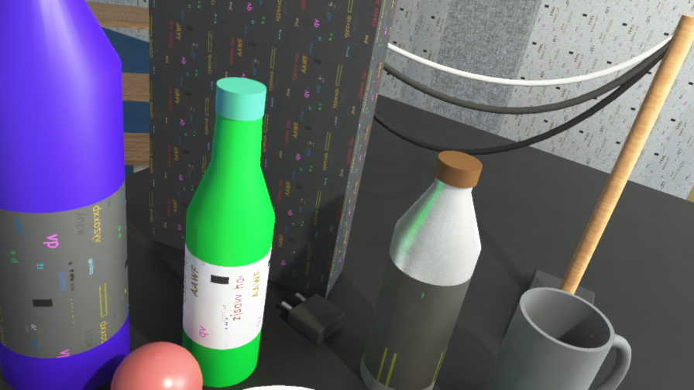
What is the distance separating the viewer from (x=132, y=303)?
0.48m

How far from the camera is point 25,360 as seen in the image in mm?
366

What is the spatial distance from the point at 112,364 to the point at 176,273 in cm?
13.1

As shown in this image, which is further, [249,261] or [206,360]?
[206,360]

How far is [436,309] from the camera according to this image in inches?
15.18

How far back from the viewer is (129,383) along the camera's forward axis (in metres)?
0.35

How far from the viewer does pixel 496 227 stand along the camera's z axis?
2.334 feet

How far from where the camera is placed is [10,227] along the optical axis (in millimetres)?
315

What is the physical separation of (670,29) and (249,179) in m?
2.70

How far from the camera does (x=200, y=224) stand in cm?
35.3

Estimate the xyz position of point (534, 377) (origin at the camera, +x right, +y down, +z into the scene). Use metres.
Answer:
(0.128, 0.125, 0.372)

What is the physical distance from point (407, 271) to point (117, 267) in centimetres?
19.9

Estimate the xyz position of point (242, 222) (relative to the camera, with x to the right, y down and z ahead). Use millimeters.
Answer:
(-67, 18, 352)

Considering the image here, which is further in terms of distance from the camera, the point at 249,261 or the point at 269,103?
the point at 269,103

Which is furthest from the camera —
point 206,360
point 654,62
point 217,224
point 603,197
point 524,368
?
point 603,197

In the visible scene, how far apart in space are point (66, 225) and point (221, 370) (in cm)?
16.0

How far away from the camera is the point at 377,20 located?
0.40 metres

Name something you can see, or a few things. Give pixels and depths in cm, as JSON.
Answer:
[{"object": "bottle", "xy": [424, 280], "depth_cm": 37.5}]
